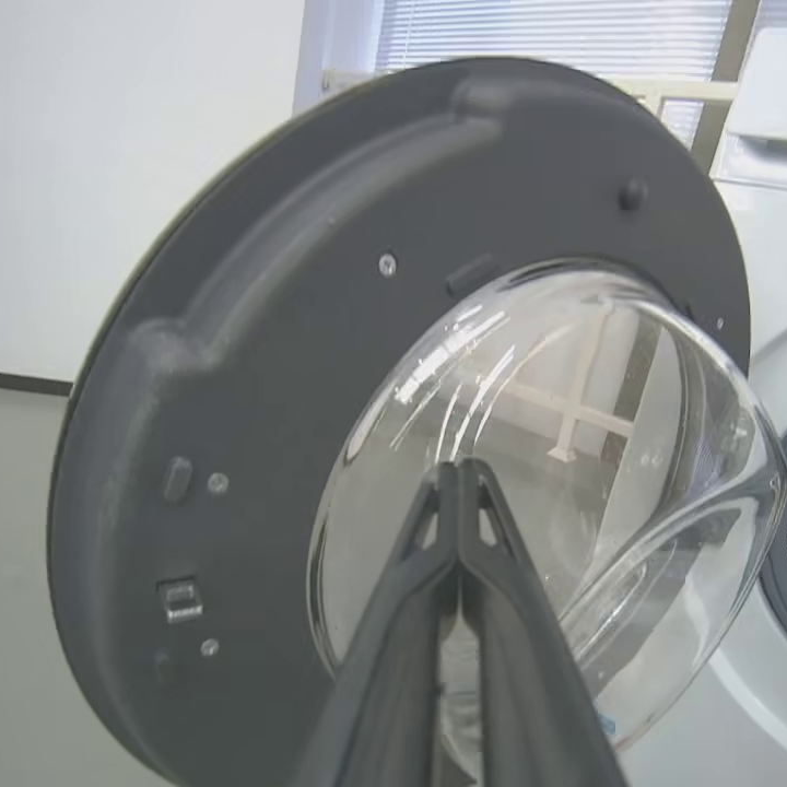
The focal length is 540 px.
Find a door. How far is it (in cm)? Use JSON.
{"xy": [268, 383], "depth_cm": 17.6}
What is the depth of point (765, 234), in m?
0.45
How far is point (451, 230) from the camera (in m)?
0.20
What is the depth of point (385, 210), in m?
0.18
